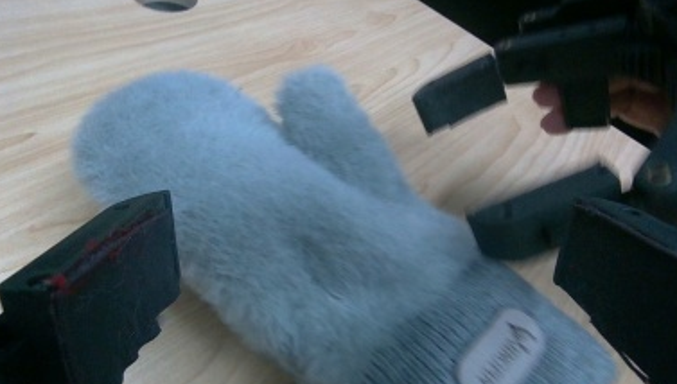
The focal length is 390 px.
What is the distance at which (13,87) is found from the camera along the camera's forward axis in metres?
0.221

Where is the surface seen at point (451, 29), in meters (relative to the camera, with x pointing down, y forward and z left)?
(-0.171, 0.412, -0.119)

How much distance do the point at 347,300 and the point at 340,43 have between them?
0.867 feet

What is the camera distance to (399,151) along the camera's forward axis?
269 mm

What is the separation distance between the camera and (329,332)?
5.10 inches

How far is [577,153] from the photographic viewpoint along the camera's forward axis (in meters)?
0.323

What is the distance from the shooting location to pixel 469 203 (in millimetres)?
254

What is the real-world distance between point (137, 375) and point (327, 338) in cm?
8.0

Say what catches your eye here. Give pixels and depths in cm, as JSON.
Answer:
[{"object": "grey furry mitten", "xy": [291, 228], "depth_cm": 14.0}]

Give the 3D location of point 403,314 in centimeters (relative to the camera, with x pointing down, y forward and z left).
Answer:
(4.1, 13.1, -2.2)

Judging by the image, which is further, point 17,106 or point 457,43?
point 457,43

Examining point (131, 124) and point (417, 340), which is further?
point (131, 124)

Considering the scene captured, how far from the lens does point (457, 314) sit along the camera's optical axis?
0.130 m

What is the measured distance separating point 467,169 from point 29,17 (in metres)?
0.321

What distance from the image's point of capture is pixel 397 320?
0.130 m

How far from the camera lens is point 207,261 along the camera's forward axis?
13.5cm

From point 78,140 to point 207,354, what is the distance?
0.333 ft

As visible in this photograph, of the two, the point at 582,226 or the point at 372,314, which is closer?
the point at 582,226
